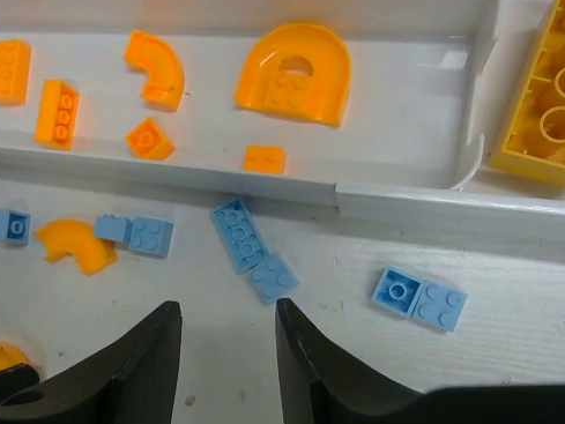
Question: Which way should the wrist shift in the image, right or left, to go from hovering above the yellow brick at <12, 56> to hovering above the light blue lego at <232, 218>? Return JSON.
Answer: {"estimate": "right"}

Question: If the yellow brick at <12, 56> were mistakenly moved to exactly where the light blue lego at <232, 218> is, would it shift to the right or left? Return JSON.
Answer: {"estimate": "right"}

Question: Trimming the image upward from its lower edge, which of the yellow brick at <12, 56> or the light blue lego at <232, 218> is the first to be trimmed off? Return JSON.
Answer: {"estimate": "the light blue lego"}

